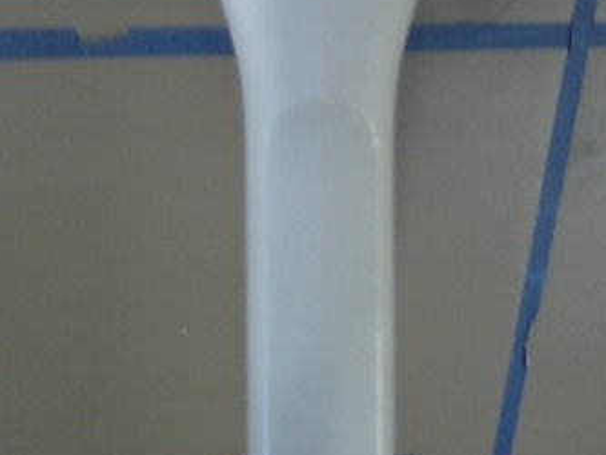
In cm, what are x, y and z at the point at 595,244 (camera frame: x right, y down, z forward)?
(12.7, 0.7, 37.4)

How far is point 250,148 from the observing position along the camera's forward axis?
129 millimetres

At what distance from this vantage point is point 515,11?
316mm

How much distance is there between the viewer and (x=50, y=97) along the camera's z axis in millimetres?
270

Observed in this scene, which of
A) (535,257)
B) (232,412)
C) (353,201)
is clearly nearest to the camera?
(353,201)

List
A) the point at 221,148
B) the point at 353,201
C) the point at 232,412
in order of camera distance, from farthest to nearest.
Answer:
the point at 232,412 → the point at 221,148 → the point at 353,201

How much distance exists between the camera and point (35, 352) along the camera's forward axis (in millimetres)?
304

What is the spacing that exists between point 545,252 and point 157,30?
7.57 inches

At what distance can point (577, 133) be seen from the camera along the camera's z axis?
34.7cm

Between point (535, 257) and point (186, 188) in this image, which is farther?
point (535, 257)

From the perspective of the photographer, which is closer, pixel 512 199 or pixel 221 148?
pixel 221 148

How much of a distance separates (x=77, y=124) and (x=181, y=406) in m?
0.123

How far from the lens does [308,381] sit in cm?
12.8

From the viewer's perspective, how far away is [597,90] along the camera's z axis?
34.2cm

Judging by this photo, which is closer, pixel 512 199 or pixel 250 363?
pixel 250 363

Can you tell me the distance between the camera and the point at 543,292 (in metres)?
0.374

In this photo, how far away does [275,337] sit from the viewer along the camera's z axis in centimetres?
12.9

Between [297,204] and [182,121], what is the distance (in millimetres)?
172

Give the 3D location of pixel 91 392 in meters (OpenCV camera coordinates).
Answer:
(-0.080, 0.063, 0.318)

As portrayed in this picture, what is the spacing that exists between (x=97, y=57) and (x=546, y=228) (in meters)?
0.200

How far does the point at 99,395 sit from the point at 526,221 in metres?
0.187

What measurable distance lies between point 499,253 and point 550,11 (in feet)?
0.329

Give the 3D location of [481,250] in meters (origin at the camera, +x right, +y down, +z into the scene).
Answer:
(0.074, 0.009, 0.354)
